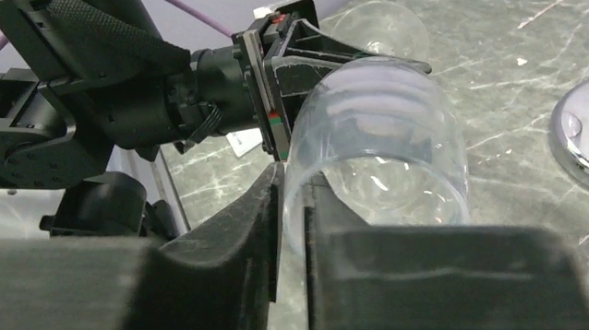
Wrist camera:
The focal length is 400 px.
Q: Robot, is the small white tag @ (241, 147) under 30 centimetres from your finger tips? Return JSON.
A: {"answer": false}
